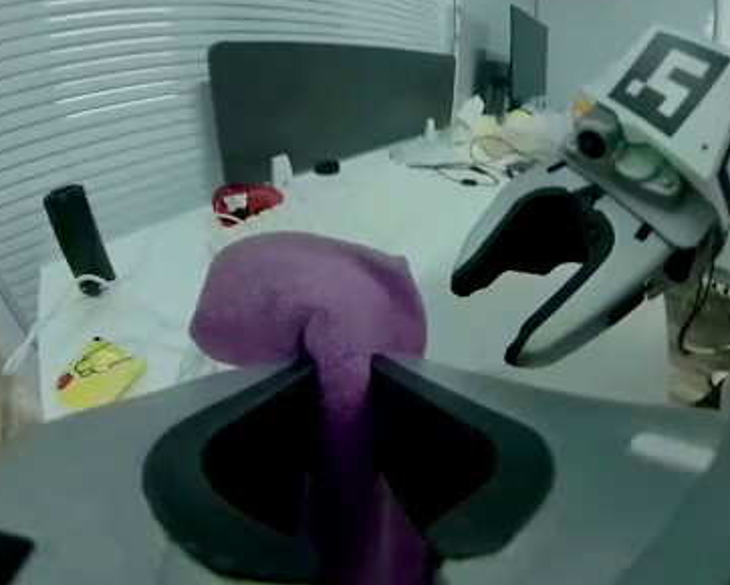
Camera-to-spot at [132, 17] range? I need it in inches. 9.0 in or so.
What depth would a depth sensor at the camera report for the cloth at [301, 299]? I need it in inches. 4.2 in from the camera.
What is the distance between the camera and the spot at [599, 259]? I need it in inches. That's 5.4 in.
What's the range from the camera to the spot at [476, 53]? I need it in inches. The camera is 37.0 in from the spot at [476, 53].
